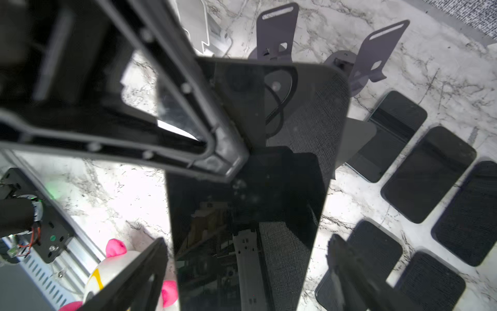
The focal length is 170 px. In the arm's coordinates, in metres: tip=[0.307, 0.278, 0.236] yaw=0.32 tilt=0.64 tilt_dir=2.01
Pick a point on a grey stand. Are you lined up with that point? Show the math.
Grey stand: at (277, 21)
Spot straight below the gripper: (250, 200)
Offset right in the picture ≈ 0.043 m
Offset up in the picture ≈ 0.233 m
Picture right, in the arm's axes = (cos(yaw), sin(yaw)) = (cos(0.32), sin(0.32)) = (0.949, 0.315)
Picture up, in the arm's axes = (-sin(yaw), cos(yaw)) = (-0.315, 0.949)
Move = offset right * picture right + offset up * picture up = 0.043 * (0.949, 0.315) + 0.233 * (-0.315, 0.949) = (-0.033, 0.235) m
Goal = tip + move = (0.307, 0.278) + (-0.033, 0.235) = (0.274, 0.513) m
Length of the move = sqrt((-0.033)^2 + 0.235^2) = 0.237 m
Lined up (within 0.02 m)? 0.237 >= 0.02, so no
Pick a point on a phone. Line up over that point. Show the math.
Phone: at (397, 118)
Spot straight below the gripper: (250, 200)
Offset right in the picture ≈ 0.251 m
Offset up in the picture ≈ 0.128 m
Picture right, in the arm's axes = (cos(yaw), sin(yaw)) = (cos(0.32), sin(0.32)) = (0.949, 0.315)
Picture up, in the arm's axes = (-sin(yaw), cos(yaw)) = (-0.315, 0.949)
Move = offset right * picture right + offset up * picture up = 0.251 * (0.949, 0.315) + 0.128 * (-0.315, 0.949) = (0.198, 0.201) m
Goal = tip + move = (0.307, 0.278) + (0.198, 0.201) = (0.505, 0.479) m
Length of the move = sqrt(0.198^2 + 0.201^2) = 0.282 m
Lined up already (within 0.02 m)? 0.282 >= 0.02, so no
